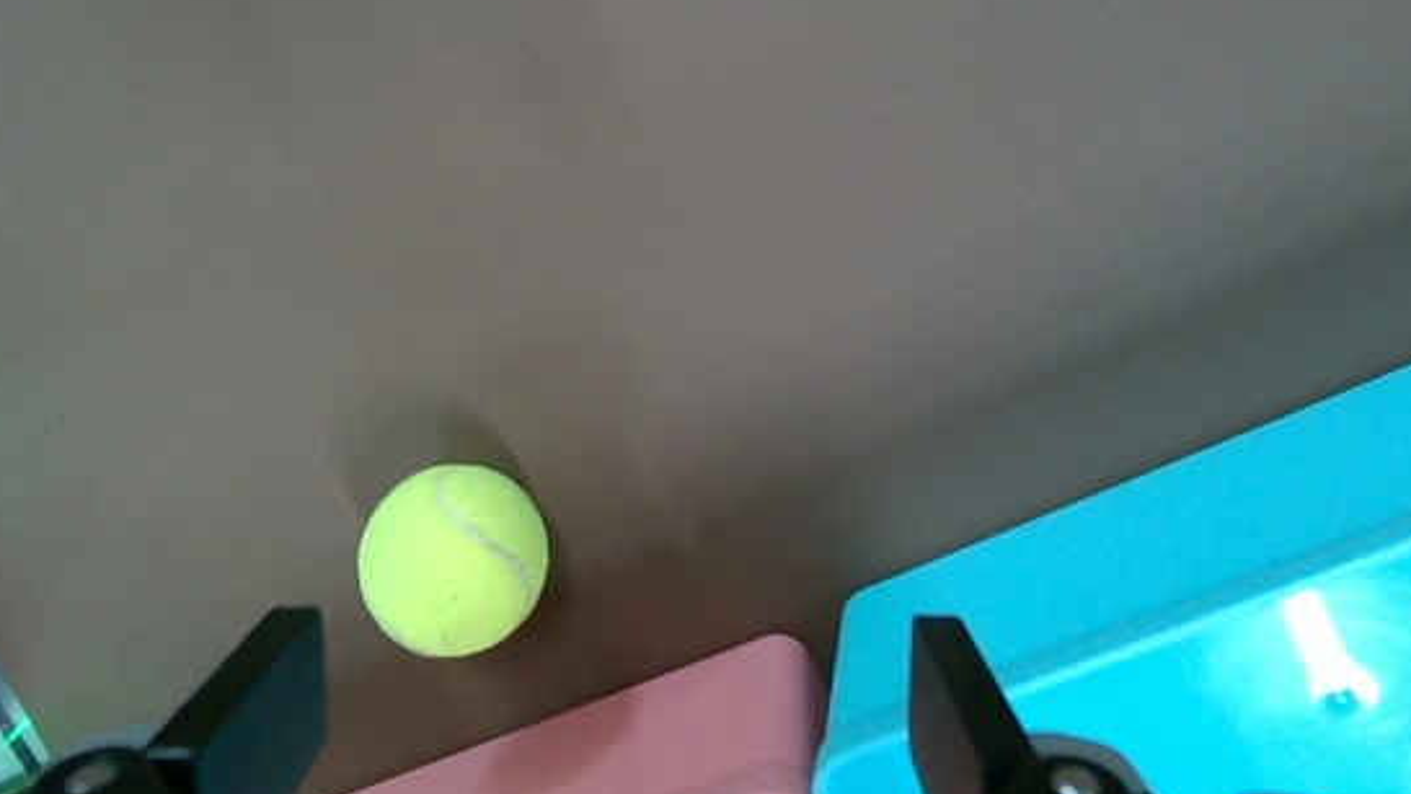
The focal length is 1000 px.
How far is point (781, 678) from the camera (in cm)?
34.4
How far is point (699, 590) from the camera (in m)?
0.383
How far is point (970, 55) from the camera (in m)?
0.325
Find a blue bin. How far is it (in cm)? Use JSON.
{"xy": [1202, 580], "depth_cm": 27.1}
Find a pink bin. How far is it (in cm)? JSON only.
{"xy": [608, 774], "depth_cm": 33.6}
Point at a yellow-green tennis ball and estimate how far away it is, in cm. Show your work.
Pixel: (456, 557)
Endpoints: (357, 561), (551, 561)
Apparent size = 551 - 357 = 194 px
True size ≈ 6.8 cm
Depth = focal length × true size / apparent size = 1000 × 6.8 / 194 = 35.1 cm
